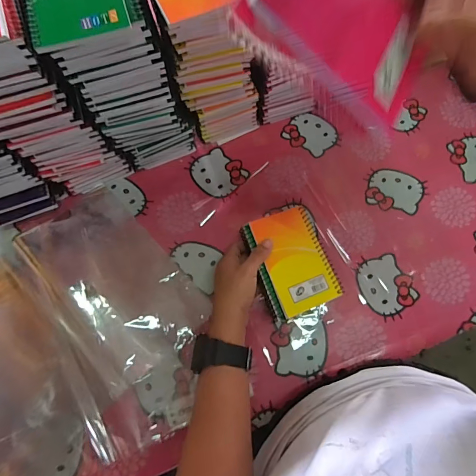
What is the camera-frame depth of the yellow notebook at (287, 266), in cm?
44.7
